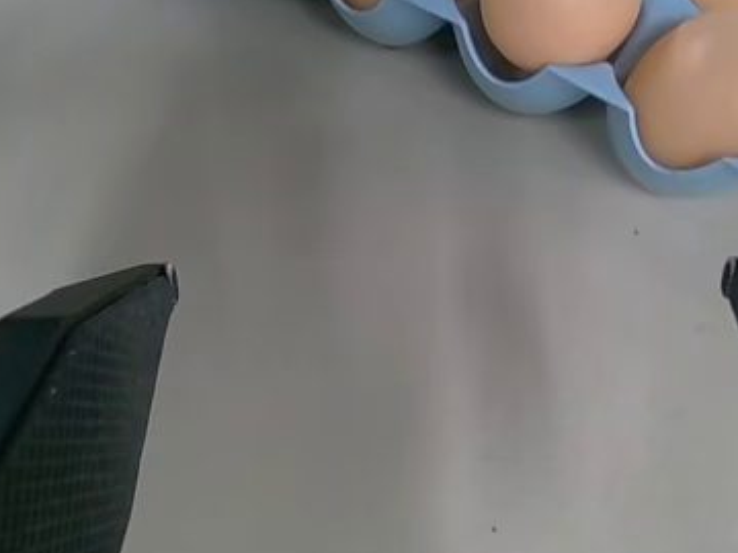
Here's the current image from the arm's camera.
depth from camera for the spot at (249, 13)
Measure in centimeters. Just the number. 25.8
Work out how far the spot at (427, 295) is from the camera's viewpoint. Measure in centimeters. Just the number. 19.5
Which is the closer of the two, the spot at (11, 398) or the spot at (476, 39)? spot at (11, 398)
what depth is the spot at (367, 402) at
Measure in centimeters. Just the number. 17.7
Find the depth of the spot at (367, 373). Measure in centimeters. Just the number. 18.1
Estimate the distance from the camera to the spot at (249, 273). Measure in centimeters. Just the number. 19.6
Measure the straight-line distance from the spot at (11, 398) to the spot at (427, 295). Measure in centimeters. Just the number. 13.4
